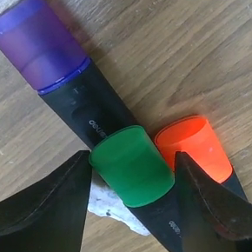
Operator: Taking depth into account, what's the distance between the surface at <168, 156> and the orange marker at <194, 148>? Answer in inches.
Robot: Best guess: 0.5 in.
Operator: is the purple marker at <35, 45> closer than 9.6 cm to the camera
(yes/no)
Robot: No.
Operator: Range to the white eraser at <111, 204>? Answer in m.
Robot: Close to 0.181 m.
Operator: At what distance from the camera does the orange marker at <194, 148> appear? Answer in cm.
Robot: The orange marker at <194, 148> sits about 14.9 cm away.
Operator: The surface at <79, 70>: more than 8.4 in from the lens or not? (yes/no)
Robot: No.
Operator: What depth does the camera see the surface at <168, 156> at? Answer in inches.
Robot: Estimated at 6.0 in.
